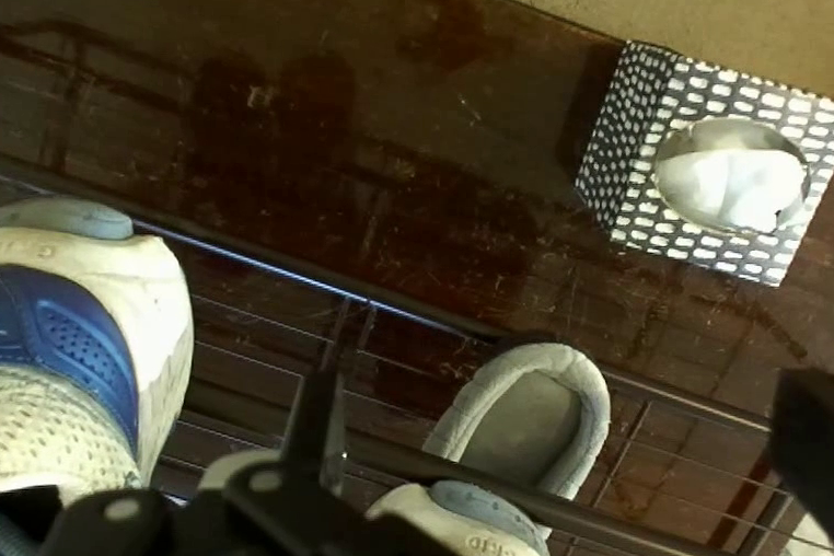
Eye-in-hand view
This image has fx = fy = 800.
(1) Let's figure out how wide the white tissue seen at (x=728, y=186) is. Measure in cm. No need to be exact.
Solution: 8 cm
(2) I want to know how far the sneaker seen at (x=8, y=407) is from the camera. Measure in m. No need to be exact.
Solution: 0.21 m
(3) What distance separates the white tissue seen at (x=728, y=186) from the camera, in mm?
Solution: 466 mm
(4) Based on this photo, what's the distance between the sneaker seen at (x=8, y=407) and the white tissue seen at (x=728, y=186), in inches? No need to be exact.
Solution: 16 in
